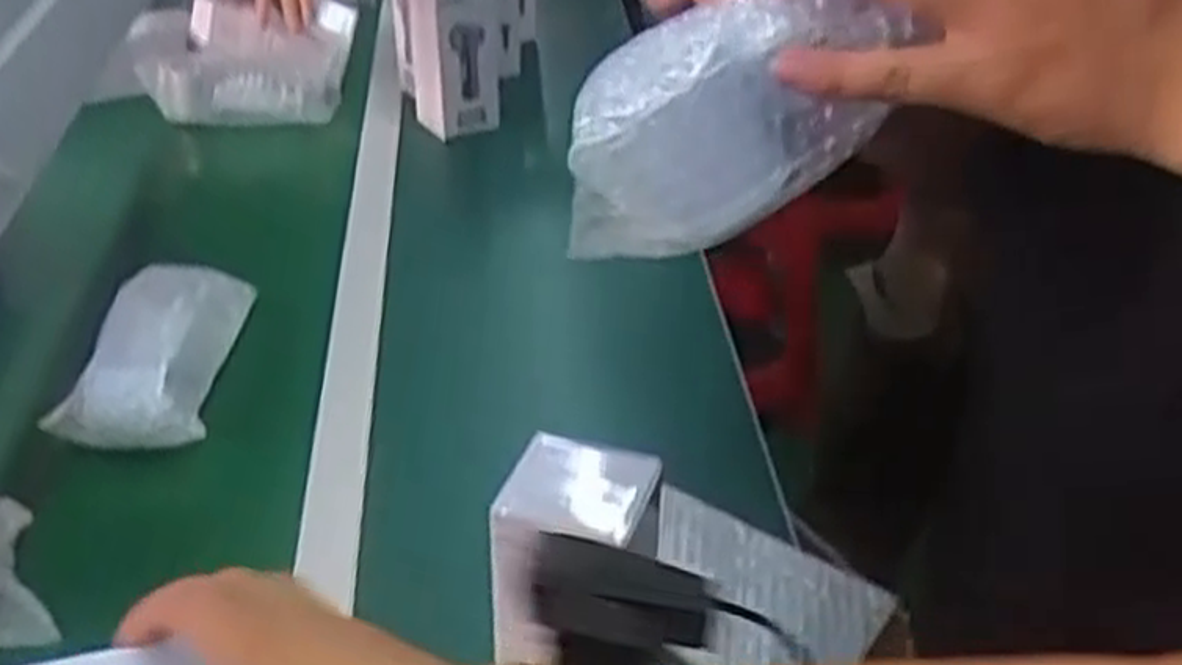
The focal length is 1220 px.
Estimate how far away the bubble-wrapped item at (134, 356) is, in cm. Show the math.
Edges: (179, 263), (112, 449)
Actual size ≈ 15.4 cm
Size in pixels = √((179 − 112)² + (449 − 263)²) = 198 px
Depth = focal length × actual size / size in pixels = 1220 × 15.4 / 198 = 94.9 cm
